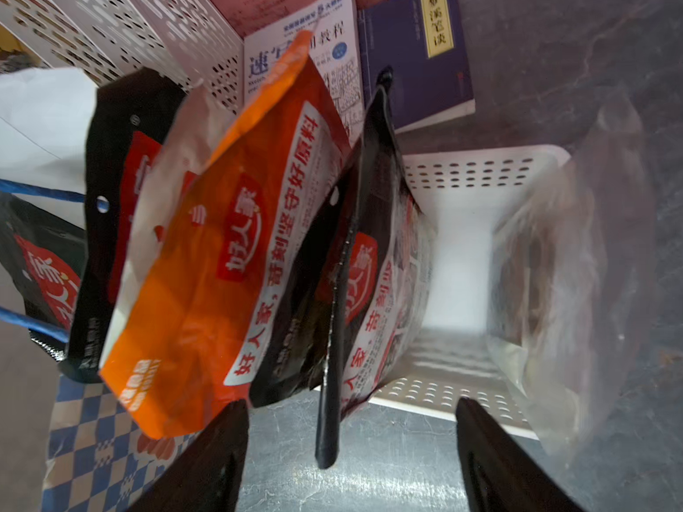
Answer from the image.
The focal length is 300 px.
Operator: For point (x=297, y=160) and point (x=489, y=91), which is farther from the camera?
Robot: point (x=489, y=91)
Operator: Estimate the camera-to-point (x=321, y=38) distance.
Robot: 41.5 centimetres
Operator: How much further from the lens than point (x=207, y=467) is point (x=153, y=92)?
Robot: 12.3 centimetres
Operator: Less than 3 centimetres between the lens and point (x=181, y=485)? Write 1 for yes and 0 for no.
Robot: 0
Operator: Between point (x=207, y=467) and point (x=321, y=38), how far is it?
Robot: 47.8 centimetres
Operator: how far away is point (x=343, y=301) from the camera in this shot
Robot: 14.0 centimetres
